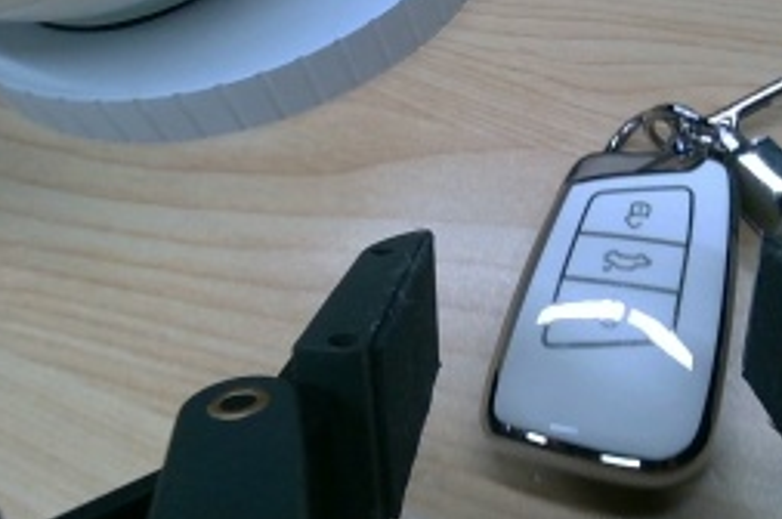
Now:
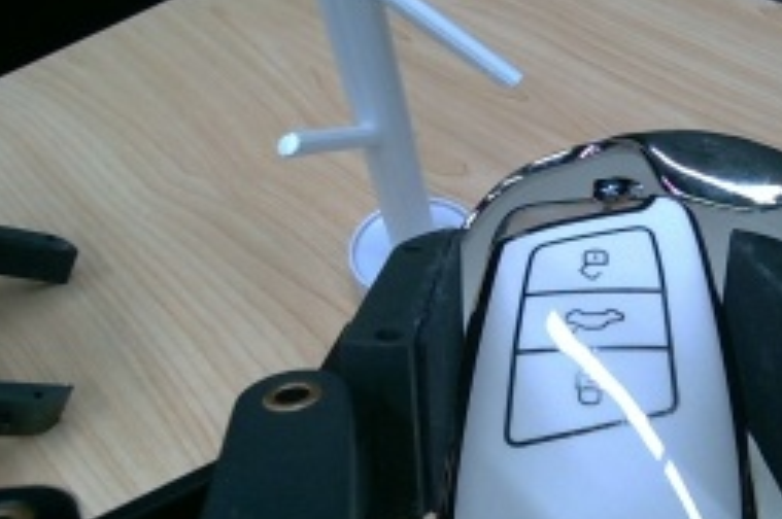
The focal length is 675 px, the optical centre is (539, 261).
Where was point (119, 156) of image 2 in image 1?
out of view
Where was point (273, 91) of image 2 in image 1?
out of view
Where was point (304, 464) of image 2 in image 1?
on the gripper
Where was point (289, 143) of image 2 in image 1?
out of view
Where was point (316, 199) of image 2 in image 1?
out of view
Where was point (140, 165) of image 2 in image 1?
out of view
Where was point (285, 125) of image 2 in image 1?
out of view
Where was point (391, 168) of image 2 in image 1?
out of view
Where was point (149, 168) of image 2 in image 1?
out of view
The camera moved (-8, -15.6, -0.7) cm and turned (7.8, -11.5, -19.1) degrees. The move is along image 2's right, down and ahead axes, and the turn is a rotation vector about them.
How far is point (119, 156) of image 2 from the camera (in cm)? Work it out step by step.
Match in image 1: out of view, so can't triangulate
Depth: about 36.2 cm
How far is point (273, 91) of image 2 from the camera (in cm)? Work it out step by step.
Match in image 1: out of view, so can't triangulate
Depth: about 39.2 cm
